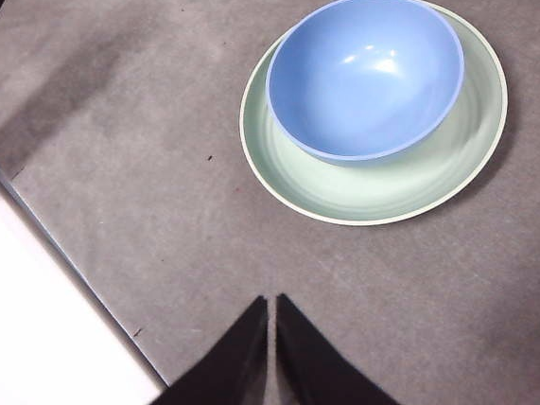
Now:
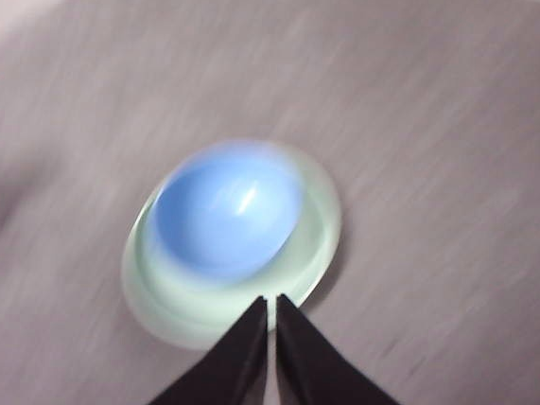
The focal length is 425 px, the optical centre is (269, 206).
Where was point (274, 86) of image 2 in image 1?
out of view
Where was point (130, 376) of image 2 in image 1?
[242, 255]
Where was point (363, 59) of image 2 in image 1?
out of view
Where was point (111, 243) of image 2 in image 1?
[218, 110]
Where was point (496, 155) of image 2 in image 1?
out of view
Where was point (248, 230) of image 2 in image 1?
[381, 102]
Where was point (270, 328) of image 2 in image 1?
[405, 224]
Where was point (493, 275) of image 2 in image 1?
out of view
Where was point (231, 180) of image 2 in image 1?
[365, 35]
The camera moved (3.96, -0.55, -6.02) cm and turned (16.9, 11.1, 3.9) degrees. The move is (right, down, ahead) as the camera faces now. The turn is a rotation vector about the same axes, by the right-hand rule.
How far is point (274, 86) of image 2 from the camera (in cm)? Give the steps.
Same point in image 1: out of view, so can't triangulate
Depth ≈ 55.9 cm
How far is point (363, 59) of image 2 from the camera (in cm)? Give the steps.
Same point in image 1: out of view, so can't triangulate
Depth ≈ 56.6 cm
